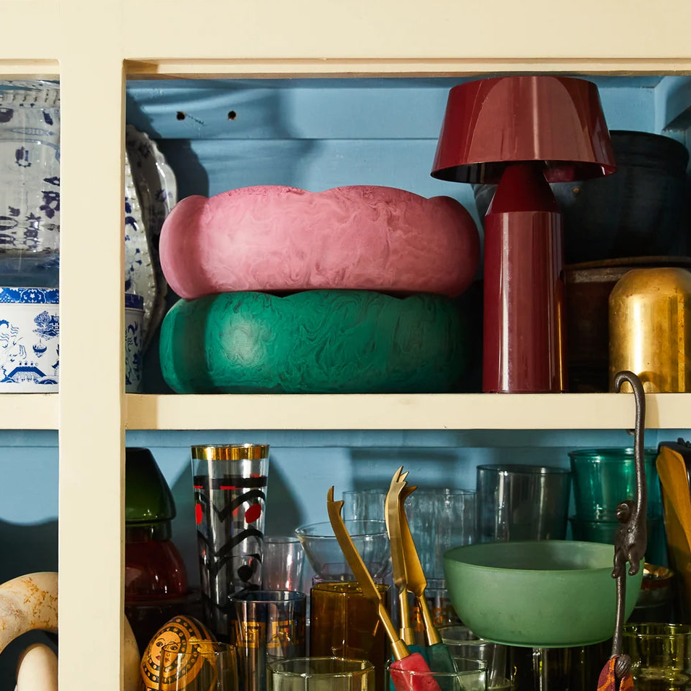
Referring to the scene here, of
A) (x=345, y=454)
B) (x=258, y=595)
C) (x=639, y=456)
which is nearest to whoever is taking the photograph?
(x=639, y=456)

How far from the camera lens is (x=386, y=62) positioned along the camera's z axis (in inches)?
30.5

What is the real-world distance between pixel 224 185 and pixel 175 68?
296mm

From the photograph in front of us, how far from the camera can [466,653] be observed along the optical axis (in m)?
0.83

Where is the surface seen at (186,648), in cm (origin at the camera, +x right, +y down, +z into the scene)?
(-12, 23, 79)

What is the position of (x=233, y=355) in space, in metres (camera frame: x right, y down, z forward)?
(-0.09, 0.01, 0.82)

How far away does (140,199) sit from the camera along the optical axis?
3.37ft

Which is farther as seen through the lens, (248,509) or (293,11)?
(248,509)

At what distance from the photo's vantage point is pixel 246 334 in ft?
2.67

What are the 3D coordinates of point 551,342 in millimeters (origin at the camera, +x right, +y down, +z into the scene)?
(164, -2, 807)

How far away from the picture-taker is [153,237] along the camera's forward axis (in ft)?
3.43

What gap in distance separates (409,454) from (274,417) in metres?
0.33

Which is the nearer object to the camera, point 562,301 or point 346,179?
point 562,301

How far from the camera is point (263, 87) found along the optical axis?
3.48 ft

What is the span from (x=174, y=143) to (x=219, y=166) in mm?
55

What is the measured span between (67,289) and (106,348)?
53mm

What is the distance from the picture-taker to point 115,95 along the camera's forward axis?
758mm

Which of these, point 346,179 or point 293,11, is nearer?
point 293,11

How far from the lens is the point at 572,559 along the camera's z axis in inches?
35.4

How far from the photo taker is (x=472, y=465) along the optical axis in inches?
42.2

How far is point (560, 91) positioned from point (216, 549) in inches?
19.6

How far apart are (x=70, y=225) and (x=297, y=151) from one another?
0.37 metres

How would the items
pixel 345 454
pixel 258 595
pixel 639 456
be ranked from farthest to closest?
pixel 345 454
pixel 258 595
pixel 639 456
